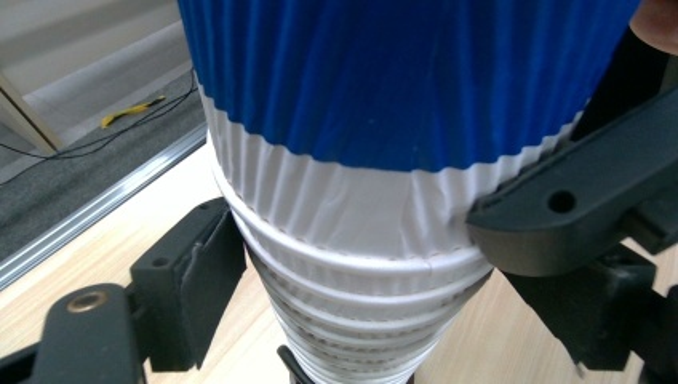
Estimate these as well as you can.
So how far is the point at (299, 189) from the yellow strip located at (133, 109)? 69.2 in
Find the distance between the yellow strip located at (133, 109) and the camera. 59.9 in
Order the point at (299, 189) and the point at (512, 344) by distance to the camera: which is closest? the point at (299, 189)
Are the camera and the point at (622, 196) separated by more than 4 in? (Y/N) N
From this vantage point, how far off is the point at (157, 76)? 66.6 in
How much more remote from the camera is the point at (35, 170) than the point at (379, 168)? 49.1 in
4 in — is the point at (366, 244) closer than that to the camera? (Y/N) Y
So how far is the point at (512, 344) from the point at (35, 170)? 64.9 in
